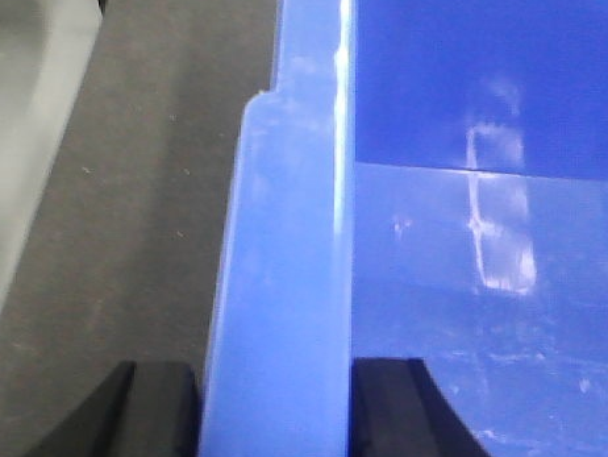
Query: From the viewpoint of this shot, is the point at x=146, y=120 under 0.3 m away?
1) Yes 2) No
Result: 2)
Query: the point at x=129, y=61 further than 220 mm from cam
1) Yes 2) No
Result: 1)
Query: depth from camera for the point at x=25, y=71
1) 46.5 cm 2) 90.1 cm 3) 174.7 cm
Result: 3)
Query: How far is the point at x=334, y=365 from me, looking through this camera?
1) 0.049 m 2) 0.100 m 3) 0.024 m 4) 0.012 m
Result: 2)
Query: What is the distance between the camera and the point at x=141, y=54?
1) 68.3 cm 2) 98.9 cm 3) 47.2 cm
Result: 3)
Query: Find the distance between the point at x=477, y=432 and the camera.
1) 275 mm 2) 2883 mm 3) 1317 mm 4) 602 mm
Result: 1)
